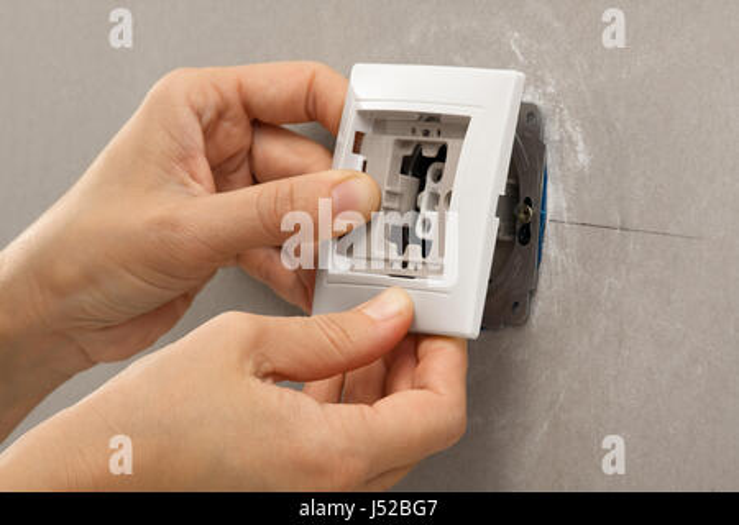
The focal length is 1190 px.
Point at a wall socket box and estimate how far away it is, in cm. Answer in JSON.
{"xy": [422, 189], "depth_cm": 38.5}
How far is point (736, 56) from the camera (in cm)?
34.4
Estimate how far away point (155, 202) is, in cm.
39.1
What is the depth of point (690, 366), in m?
0.355
